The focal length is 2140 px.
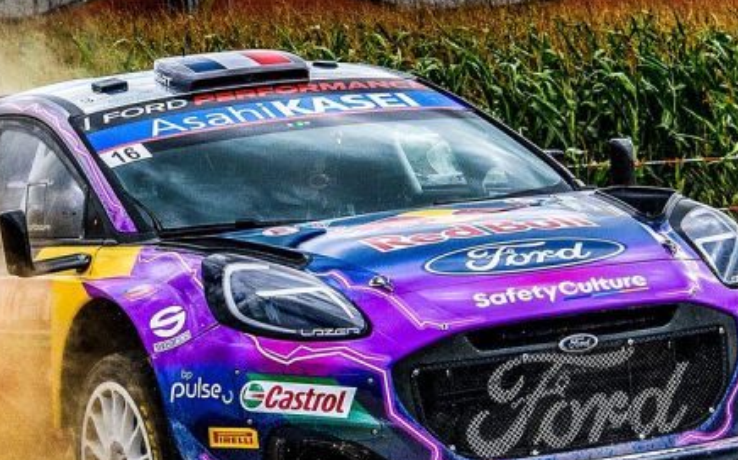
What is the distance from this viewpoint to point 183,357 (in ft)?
22.1

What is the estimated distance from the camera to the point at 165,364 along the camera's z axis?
6773 millimetres

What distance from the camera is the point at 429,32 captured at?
24.2 meters

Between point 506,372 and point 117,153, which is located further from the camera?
point 117,153

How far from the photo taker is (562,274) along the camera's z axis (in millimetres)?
6822

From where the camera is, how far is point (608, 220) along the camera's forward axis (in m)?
7.40

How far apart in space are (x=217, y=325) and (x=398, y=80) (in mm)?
2448

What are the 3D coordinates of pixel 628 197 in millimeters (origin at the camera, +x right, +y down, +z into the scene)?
(938, -121, 7889)

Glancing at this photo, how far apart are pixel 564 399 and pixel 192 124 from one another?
2.07 m

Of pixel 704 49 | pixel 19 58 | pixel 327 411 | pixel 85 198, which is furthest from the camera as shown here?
pixel 19 58

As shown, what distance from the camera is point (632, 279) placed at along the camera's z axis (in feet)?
22.7

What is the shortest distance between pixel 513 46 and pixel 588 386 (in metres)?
15.3

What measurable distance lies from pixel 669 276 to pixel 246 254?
1.36m

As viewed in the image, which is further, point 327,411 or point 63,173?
point 63,173

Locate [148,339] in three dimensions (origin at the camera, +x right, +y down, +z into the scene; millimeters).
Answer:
(-709, 352, 6876)

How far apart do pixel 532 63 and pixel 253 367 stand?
15.3 meters

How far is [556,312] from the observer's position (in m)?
6.69

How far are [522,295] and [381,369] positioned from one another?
20.5 inches

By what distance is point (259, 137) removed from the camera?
26.4 ft

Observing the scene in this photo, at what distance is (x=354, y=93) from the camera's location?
858 centimetres

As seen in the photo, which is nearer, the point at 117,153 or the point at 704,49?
the point at 117,153

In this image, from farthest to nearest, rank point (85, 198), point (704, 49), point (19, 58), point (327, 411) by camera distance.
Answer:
point (19, 58), point (704, 49), point (85, 198), point (327, 411)

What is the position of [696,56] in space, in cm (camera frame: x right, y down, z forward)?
(304, -162, 2033)
